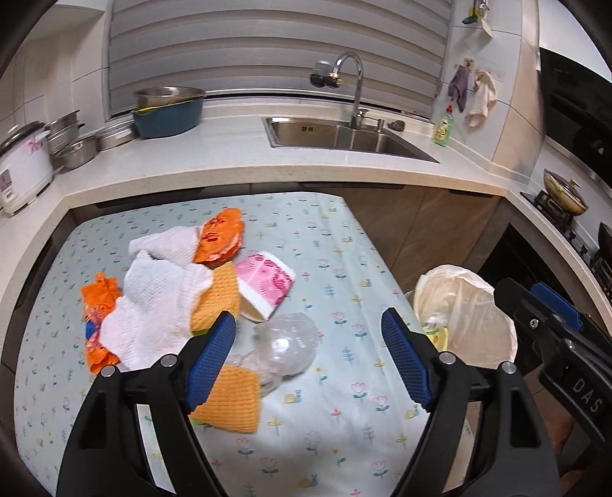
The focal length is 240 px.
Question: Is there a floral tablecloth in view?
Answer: Yes

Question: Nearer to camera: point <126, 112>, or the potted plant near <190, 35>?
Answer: I don't see a potted plant.

